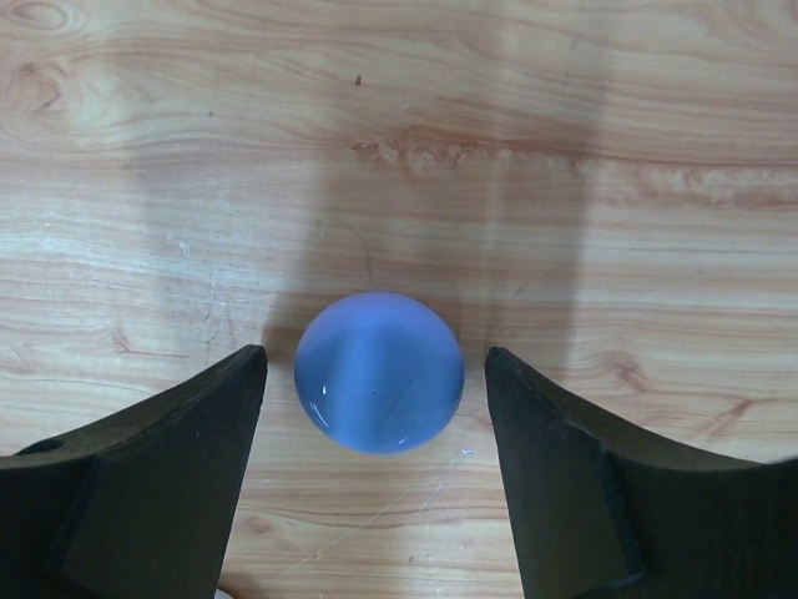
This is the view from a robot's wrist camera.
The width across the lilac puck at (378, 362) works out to 5 centimeters.
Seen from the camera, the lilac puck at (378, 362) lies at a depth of 13 centimeters.
